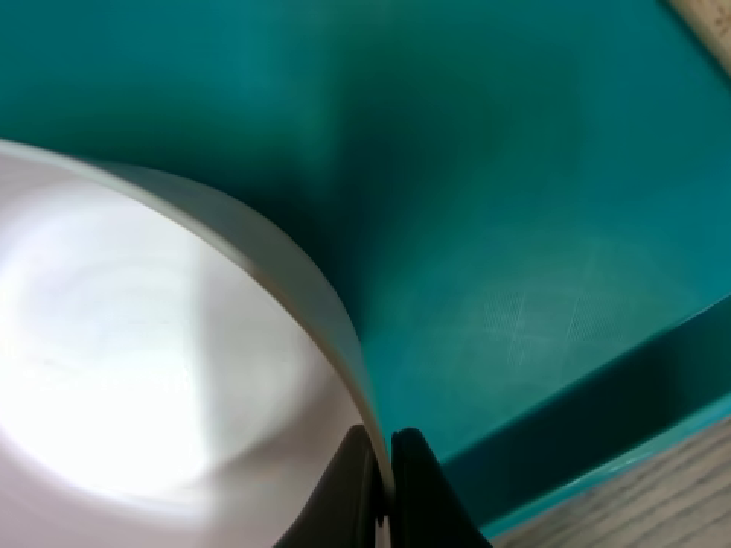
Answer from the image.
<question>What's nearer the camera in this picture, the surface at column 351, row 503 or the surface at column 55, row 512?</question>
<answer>The surface at column 351, row 503.</answer>
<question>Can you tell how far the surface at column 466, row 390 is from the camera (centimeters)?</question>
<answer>12 centimetres.</answer>
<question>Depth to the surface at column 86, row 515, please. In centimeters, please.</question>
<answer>13 centimetres.</answer>
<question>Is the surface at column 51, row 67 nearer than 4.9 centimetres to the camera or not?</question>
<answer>No.</answer>
